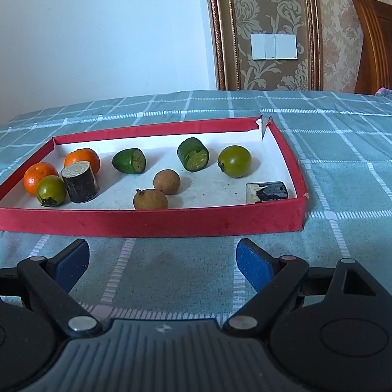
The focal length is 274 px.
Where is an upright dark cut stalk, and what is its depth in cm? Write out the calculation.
Position in the image: (80, 182)
Opposite edges: (72, 163), (88, 201)
Apparent size = √((88 − 72)² + (201 − 163)²) = 41 px
Real size ≈ 4.5 cm
Distance = focal length × real size / apparent size = 274 × 4.5 / 41 = 30.1 cm
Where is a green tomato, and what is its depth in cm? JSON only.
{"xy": [52, 191], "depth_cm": 27.3}
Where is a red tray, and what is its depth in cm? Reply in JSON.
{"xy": [144, 223], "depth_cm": 21.8}
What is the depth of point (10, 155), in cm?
46.0
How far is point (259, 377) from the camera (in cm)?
3.9
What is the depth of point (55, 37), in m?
0.809
